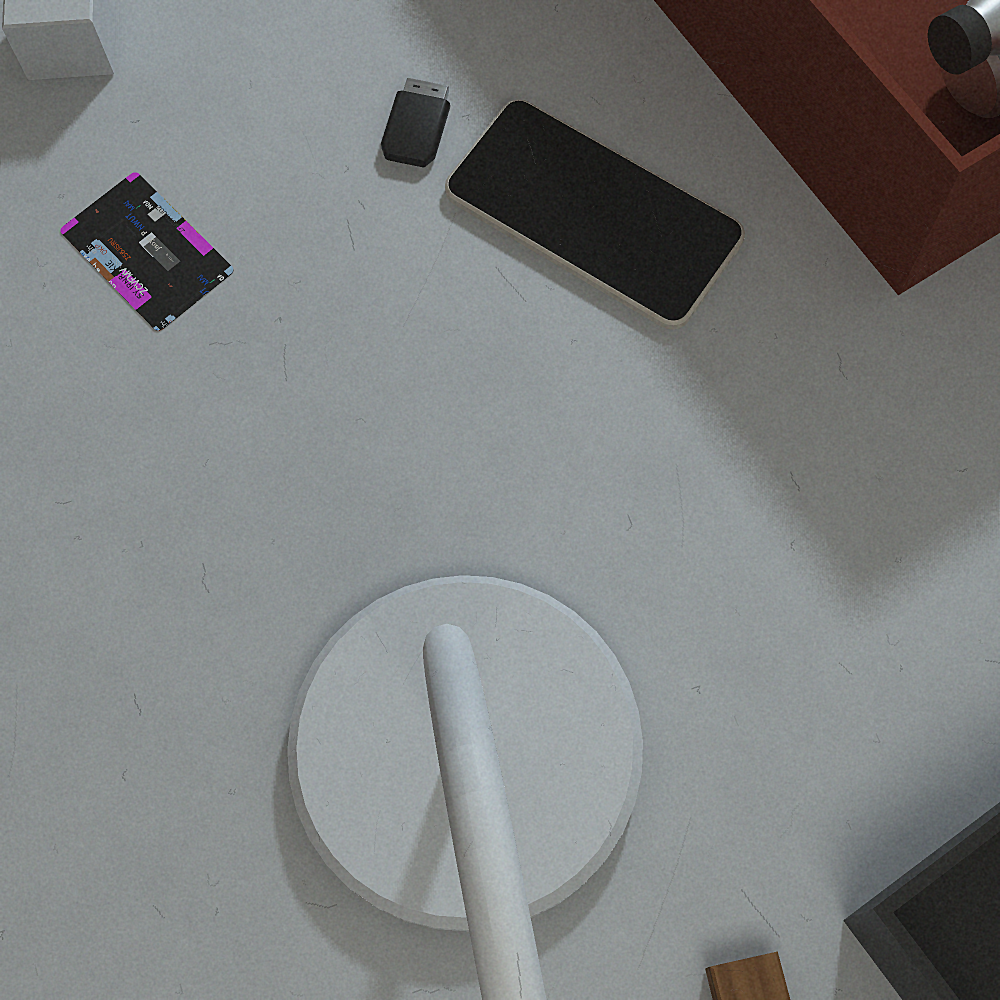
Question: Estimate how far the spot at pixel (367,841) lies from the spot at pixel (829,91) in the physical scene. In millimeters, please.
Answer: 428 mm.

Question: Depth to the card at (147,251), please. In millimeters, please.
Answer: 815 mm.

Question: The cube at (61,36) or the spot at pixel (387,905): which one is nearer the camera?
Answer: The spot at pixel (387,905).

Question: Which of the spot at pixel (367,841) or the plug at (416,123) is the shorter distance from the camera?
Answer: The spot at pixel (367,841).

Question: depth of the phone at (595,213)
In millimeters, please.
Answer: 811 mm.

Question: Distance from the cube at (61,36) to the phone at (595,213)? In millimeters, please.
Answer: 306 mm.

